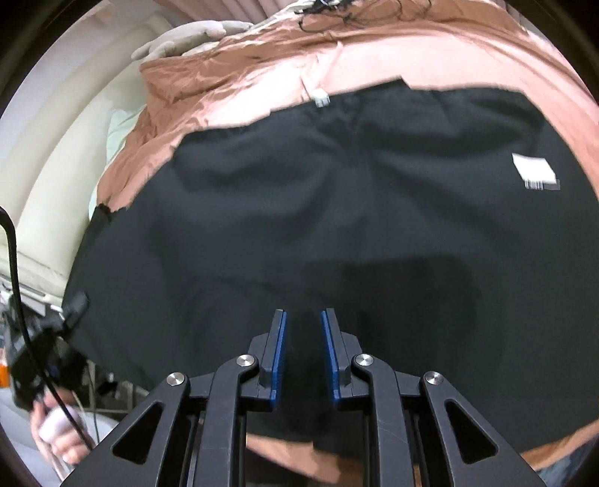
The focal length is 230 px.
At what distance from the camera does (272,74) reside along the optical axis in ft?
1.36

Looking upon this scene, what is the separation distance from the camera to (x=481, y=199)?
0.422 feet

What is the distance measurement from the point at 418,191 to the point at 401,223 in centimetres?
3.1

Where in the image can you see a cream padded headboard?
(56, 168)

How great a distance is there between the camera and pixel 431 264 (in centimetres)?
13.3

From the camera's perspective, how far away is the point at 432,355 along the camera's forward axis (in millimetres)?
115

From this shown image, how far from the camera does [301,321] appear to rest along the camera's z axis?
15.7 centimetres

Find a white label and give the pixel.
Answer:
[535,172]

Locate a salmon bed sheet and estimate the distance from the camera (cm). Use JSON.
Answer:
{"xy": [243, 75], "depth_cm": 49.2}

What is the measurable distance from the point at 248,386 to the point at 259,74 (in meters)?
0.65

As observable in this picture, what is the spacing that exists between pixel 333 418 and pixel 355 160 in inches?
8.27

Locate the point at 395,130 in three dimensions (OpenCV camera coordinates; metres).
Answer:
(0.090, -0.125, 0.188)

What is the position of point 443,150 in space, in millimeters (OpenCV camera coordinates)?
(121, -93, 156)

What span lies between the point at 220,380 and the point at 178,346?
13.9 centimetres

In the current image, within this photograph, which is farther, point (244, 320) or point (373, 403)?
point (244, 320)

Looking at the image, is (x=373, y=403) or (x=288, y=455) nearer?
(x=373, y=403)

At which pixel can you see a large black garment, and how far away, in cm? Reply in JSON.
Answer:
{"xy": [337, 195], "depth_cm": 18.5}

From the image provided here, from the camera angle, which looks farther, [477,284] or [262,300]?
[262,300]

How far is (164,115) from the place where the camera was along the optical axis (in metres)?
0.65

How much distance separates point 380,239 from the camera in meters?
0.16

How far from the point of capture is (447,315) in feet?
0.39
